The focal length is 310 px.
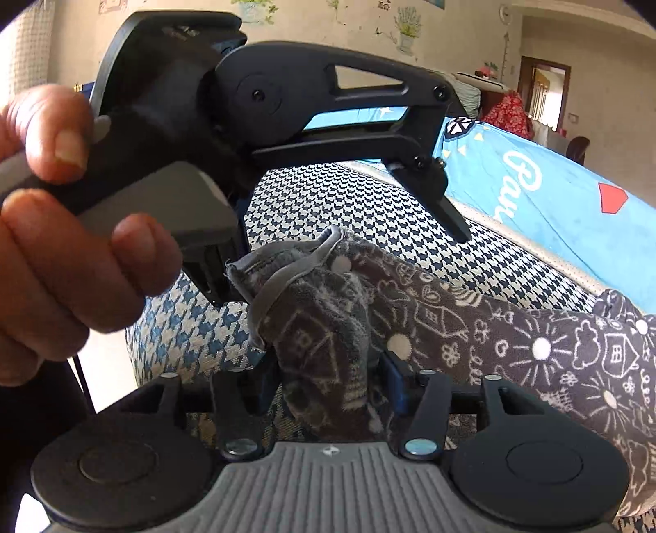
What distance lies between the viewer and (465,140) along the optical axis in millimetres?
476

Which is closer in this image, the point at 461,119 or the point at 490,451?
the point at 490,451

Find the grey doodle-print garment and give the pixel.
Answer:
(431, 324)

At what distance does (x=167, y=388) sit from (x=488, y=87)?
2169 millimetres

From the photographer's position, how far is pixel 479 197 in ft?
1.546

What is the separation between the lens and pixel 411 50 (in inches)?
71.28

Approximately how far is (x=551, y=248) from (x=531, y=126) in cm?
169.6

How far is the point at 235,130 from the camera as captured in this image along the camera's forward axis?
0.271 feet

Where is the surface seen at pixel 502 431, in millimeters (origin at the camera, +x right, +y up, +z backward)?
(39, -33, -55)

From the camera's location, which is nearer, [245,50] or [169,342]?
[245,50]

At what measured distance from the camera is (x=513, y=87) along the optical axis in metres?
2.682

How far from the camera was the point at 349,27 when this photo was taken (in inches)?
59.91

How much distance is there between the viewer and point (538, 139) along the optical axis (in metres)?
1.602

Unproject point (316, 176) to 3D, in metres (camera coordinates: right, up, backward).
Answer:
(-0.028, 0.220, -0.592)

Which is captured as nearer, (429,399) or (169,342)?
(429,399)

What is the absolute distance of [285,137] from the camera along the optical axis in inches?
3.23

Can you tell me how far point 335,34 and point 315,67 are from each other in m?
2.158
